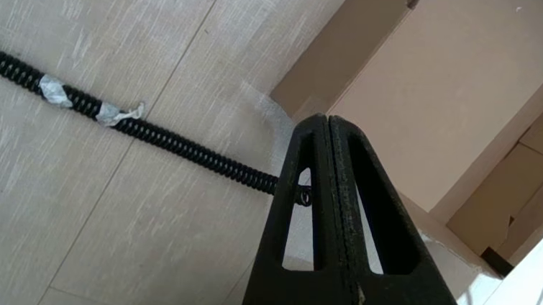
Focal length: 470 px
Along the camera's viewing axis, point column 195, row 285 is 60 centimeters out.
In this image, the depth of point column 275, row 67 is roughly 51 centimeters.
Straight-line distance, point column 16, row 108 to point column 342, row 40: 33 centimeters.
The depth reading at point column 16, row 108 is 47 centimeters.
